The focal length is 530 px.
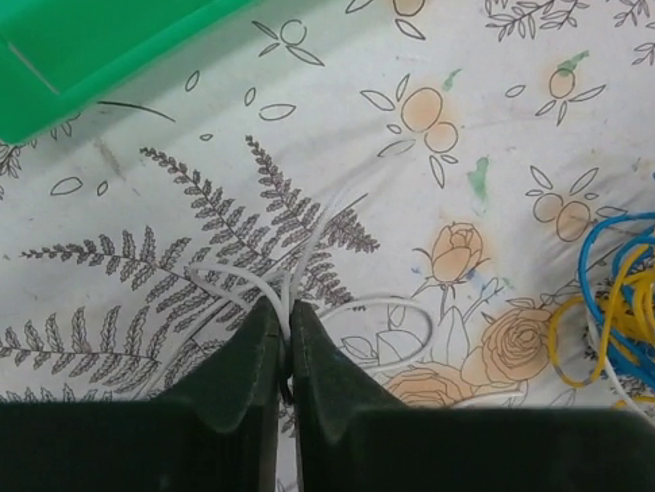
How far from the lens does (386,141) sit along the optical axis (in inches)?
5.98

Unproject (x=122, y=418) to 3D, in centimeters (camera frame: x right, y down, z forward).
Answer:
(-1.3, 1.1, 3.3)

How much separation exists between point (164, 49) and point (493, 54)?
0.307 ft

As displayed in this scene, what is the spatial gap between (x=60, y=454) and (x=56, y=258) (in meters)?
0.12

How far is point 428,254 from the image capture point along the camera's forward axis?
0.533 feet

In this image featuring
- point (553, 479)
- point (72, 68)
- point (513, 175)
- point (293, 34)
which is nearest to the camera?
point (553, 479)

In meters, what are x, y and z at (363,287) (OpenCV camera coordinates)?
(0.011, 0.012, 0.160)

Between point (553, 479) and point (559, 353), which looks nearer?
point (553, 479)

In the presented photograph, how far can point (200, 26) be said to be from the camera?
106 mm

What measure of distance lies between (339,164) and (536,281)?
7.5 centimetres

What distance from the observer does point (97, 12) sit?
94mm

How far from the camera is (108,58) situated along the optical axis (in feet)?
0.34

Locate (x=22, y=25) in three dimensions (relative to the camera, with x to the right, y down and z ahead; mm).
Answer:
(-53, -39, 89)

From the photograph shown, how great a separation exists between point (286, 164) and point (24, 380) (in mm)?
97

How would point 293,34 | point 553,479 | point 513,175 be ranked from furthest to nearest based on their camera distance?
point 513,175 → point 293,34 → point 553,479

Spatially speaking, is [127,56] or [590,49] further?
[590,49]

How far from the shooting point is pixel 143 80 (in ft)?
0.44

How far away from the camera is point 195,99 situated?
138 mm

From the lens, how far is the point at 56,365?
147 millimetres

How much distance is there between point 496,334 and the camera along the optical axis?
0.570 feet

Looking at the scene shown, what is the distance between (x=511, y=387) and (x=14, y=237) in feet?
0.52

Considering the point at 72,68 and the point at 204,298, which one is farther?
the point at 204,298

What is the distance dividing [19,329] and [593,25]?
185 mm
